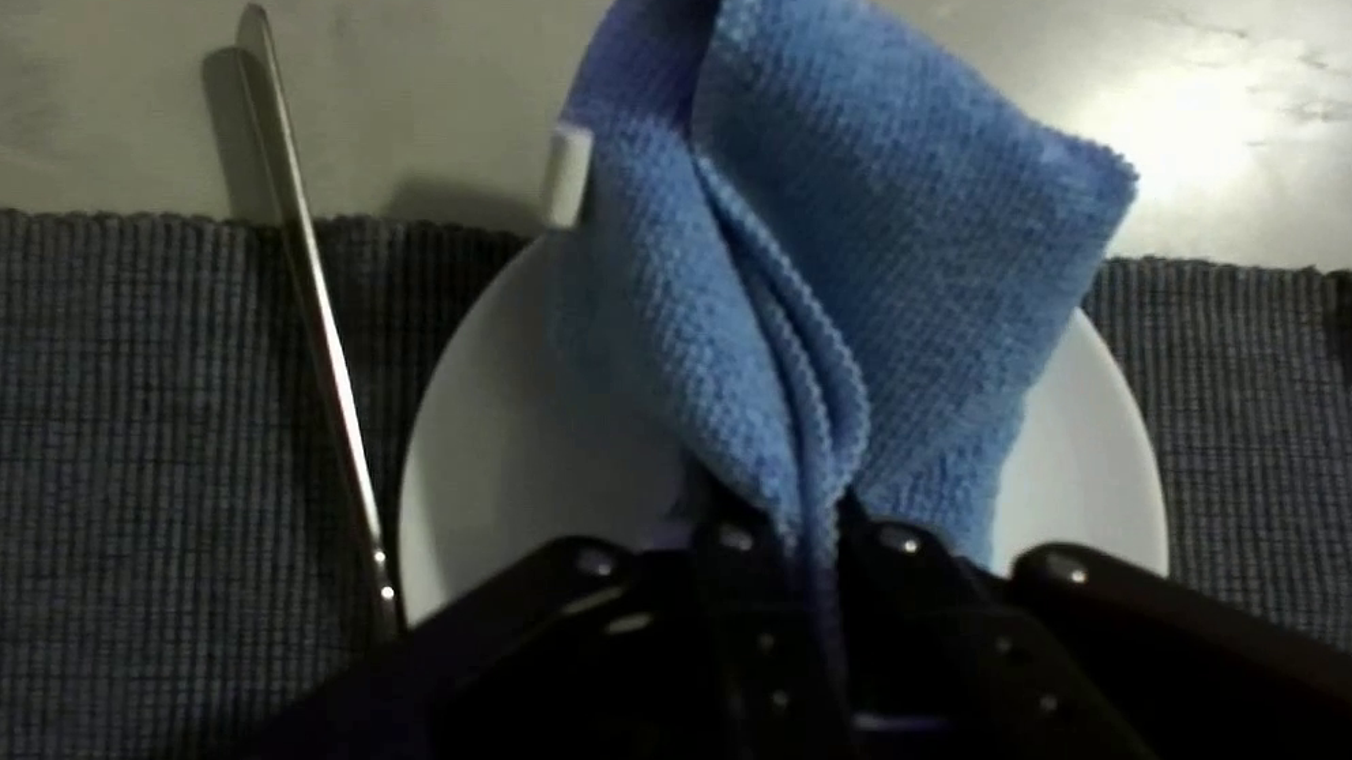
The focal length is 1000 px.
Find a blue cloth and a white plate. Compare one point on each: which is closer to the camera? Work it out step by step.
Blue cloth: pixel (827, 258), depth ~ 14.2 cm
White plate: pixel (537, 466), depth ~ 17.8 cm
Compare the depths: 14.2 < 17.8
Closer: blue cloth
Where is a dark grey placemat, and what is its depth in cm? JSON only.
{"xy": [40, 582], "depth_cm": 17.8}
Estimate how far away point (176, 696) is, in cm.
17.7
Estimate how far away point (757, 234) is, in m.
0.137
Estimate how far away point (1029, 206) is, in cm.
14.0
